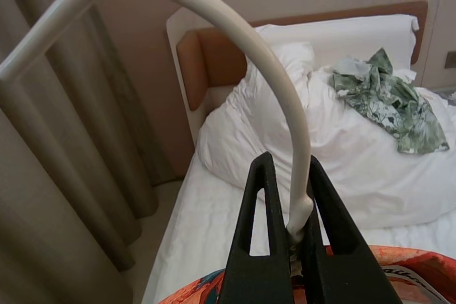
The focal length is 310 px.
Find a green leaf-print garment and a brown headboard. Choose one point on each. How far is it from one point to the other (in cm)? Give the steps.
Green leaf-print garment: pixel (373, 91), depth ≈ 94.3 cm
Brown headboard: pixel (210, 56), depth ≈ 154.8 cm
Gap in the image plane ≈ 67.8 cm
Depth gap = 154.8 - 94.3 = 60.5 cm
Total distance = sqrt(gap in the image plane^2 + depth gap^2) = sqrt(67.8^2 + 60.5^2) = 90.9 cm
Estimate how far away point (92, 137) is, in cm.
172.2
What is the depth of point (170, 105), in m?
1.913
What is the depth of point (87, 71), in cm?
158.3
